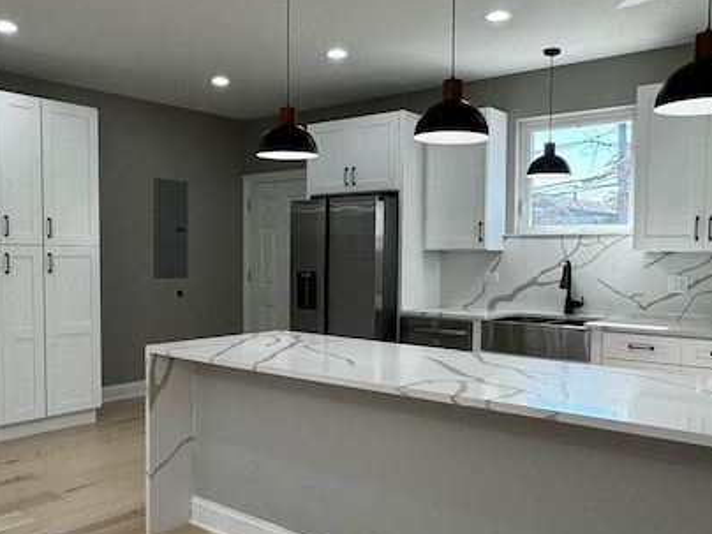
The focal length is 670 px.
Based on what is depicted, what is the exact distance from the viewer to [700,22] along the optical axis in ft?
12.7

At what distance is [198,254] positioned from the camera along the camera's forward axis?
6.39 m

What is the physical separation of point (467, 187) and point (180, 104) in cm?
282

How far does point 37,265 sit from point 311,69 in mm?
2381

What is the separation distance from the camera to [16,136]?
4.43 m

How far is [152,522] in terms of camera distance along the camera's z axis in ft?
9.73

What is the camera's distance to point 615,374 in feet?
7.59

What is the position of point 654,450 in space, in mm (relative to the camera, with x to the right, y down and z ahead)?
(837, 517, 1889)

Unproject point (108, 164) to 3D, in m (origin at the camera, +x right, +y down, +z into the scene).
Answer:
(-2.11, -0.86, 5.61)

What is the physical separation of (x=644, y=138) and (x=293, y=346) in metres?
2.63

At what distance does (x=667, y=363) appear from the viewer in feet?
12.4

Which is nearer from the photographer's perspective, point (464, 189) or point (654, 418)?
point (654, 418)

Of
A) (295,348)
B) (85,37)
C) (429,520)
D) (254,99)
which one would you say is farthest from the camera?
(254,99)

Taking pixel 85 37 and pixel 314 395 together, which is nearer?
pixel 314 395

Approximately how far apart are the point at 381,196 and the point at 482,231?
0.77 m

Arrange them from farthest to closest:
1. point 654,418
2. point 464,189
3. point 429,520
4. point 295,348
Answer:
point 464,189 → point 295,348 → point 429,520 → point 654,418

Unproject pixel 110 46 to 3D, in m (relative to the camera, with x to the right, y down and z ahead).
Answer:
(-1.60, -1.42, 4.31)

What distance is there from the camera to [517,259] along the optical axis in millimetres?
4987

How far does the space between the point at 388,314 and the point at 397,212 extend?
76 cm

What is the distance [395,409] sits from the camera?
2426 mm

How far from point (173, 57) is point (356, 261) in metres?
1.91

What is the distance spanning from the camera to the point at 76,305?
4812mm

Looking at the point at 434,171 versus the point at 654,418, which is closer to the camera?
the point at 654,418
